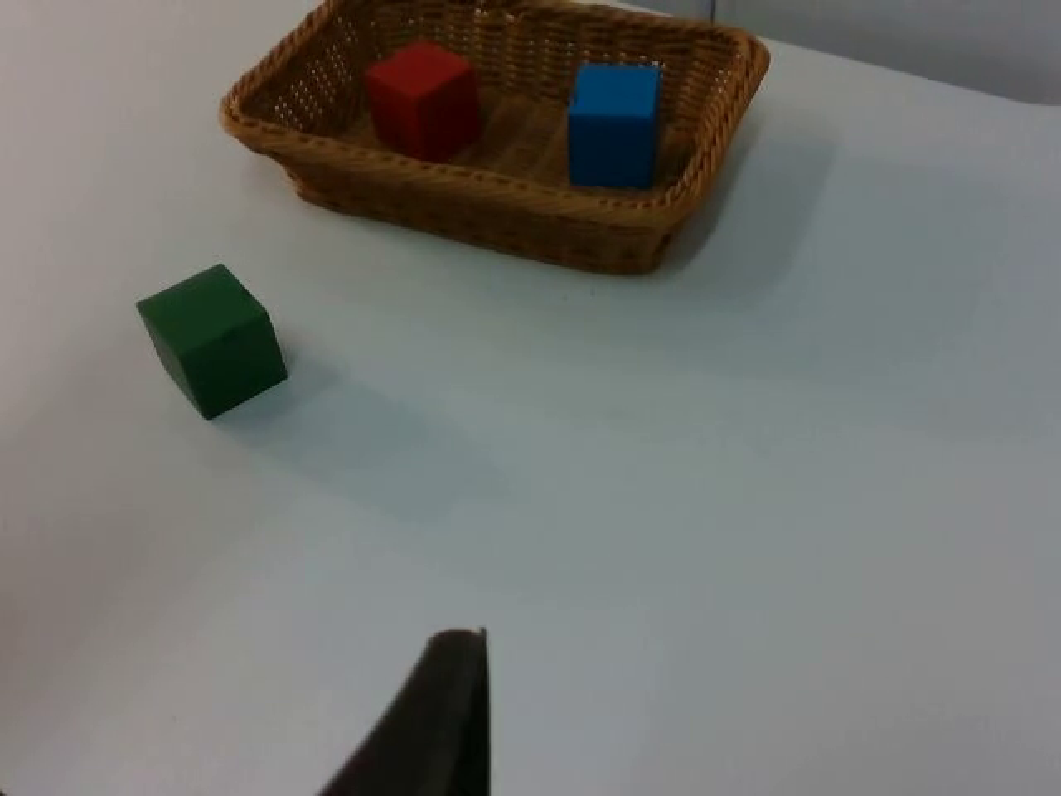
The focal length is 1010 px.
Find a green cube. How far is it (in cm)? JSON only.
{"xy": [211, 340], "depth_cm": 49.5}
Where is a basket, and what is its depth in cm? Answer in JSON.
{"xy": [496, 218], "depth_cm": 56.8}
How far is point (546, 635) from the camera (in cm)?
43.3
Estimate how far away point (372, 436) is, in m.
0.511
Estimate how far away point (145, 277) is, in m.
0.599
